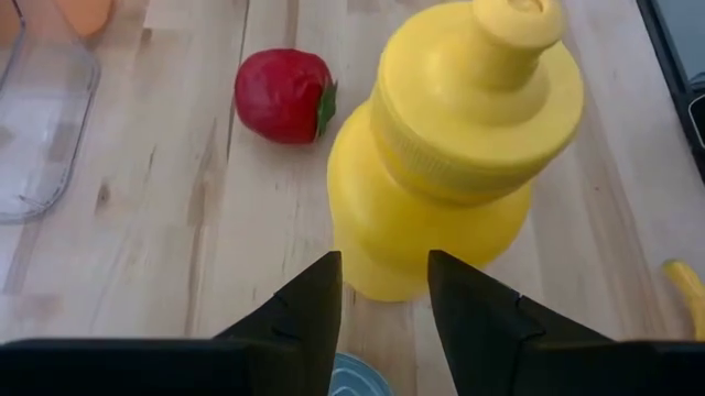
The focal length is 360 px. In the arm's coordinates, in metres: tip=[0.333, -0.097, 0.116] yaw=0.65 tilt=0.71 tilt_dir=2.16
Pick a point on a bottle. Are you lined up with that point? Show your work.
Bottle: pixel (464, 122)
Where the gripper would land, going straight down: (384, 268)
Offset right in the picture ≈ 0.010 m
Offset up in the picture ≈ 0.020 m
Picture right, in the arm's axes = (cos(yaw), sin(yaw)) = (cos(0.65), sin(0.65)) = (0.796, 0.605)
Picture up, in the arm's axes = (-sin(yaw), cos(yaw)) = (-0.605, 0.796)
Move = offset right × picture right + offset up × picture up = 0.010 × (0.796, 0.605) + 0.020 × (-0.605, 0.796) = (-0.004, 0.022) m
Goal = tip + move = (0.333, -0.097) + (-0.004, 0.022) = (0.329, -0.075) m
Distance to move = √((-0.004)² + 0.022²) = 0.022 m
Lined up (within 0.02 m)? 0.022 ≥ 0.02, so no
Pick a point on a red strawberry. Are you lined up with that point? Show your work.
Red strawberry: pixel (284, 86)
Where the gripper would land, going straight down: (384, 268)
Offset right in the picture ≈ -0.050 m
Offset up in the picture ≈ 0.124 m
Picture right, in the arm's axes = (cos(yaw), sin(yaw)) = (cos(0.65), sin(0.65)) = (0.796, 0.605)
Picture up, in the arm's axes = (-sin(yaw), cos(yaw)) = (-0.605, 0.796)
Move = offset right × picture right + offset up × picture up = -0.050 × (0.796, 0.605) + 0.124 × (-0.605, 0.796) = (-0.115, 0.068) m
Goal = tip + move = (0.333, -0.097) + (-0.115, 0.068) = (0.218, -0.029) m
Distance to move = √((-0.115)² + 0.068²) = 0.134 m
Lined up (within 0.02 m)? 0.134 ≥ 0.02, so no
